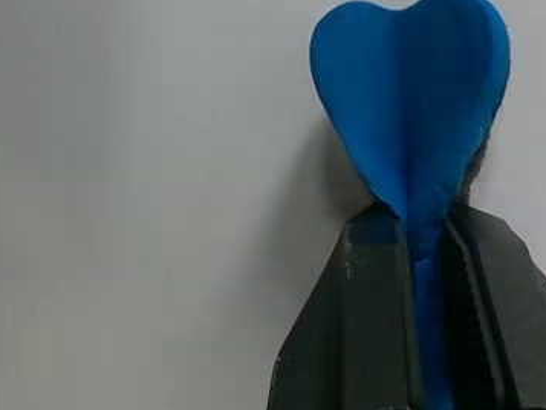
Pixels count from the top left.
For the spot at pixel (279, 149) and the eraser @ (410, 104), which is farther from the camera? The farther one is the spot at pixel (279, 149).
For the spot at pixel (500, 364) and the spot at pixel (458, 66), which is farther from the camera? The farther one is the spot at pixel (458, 66).
does the spot at pixel (482, 37) exceed 200 millimeters in distance from the camera No.
Tell me how far into the scene the spot at pixel (403, 199) sits, measured from the camera. In mm, please. A rough figure will do. About 96 millimeters.
Quick one: depth of the spot at pixel (363, 153), in mm? A rough figure will do. Somewhere near 100 millimeters.
For this image, determine the depth of the spot at pixel (448, 57). In mm, please. A rough figure will do. Somewhere near 95 millimeters.
